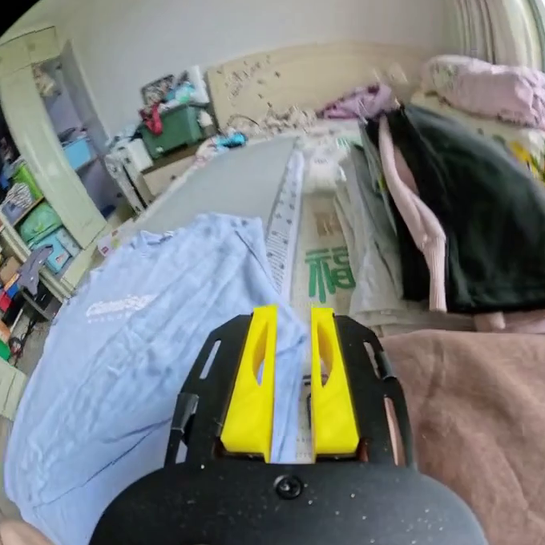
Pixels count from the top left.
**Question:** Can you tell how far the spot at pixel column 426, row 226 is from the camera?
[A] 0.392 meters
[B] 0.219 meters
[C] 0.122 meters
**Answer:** B

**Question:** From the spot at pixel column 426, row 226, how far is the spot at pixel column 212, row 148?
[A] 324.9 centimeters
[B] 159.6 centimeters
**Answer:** B

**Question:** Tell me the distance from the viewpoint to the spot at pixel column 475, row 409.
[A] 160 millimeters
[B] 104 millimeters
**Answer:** B

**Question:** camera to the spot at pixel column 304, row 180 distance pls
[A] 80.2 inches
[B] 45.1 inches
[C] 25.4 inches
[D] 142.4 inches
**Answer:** C

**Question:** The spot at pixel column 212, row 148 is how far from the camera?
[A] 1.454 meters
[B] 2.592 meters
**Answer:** A

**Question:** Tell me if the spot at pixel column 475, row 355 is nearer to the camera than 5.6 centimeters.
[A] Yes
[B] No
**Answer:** B

